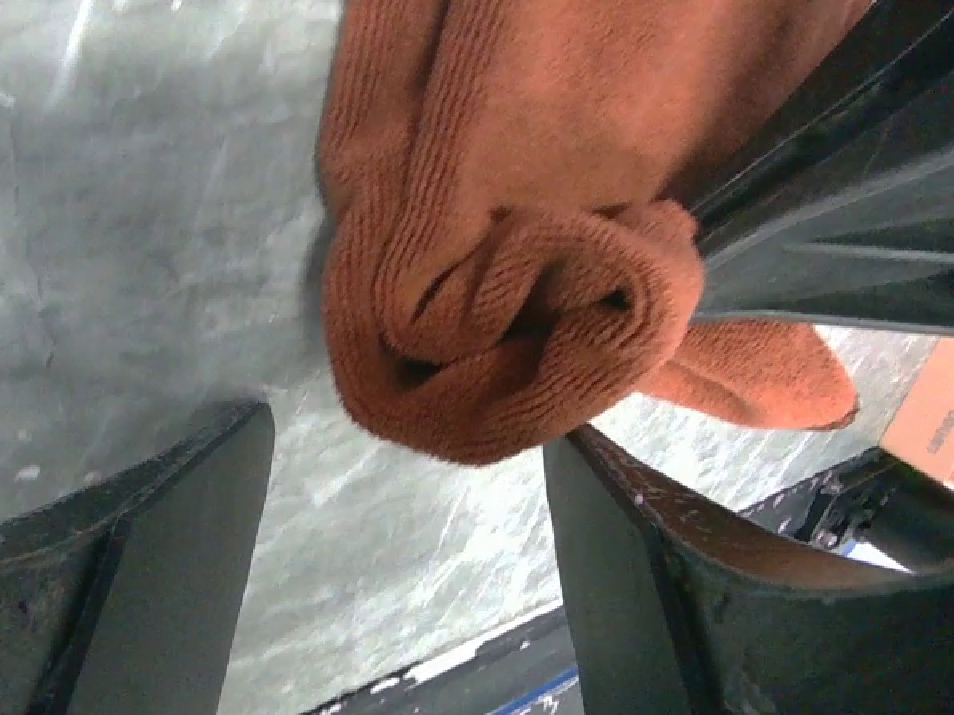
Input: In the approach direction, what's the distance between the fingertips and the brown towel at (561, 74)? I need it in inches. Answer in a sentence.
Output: The brown towel at (561, 74) lies ahead of the gripper tips, along the gripper axis, by 1.8 in.
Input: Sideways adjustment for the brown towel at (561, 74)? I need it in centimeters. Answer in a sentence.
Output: The sideways correction needed to align the end effector with the brown towel at (561, 74) is 3.1 cm to the right.
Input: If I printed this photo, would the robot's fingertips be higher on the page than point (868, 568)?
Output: Yes.
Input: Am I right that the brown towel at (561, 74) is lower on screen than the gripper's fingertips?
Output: No.
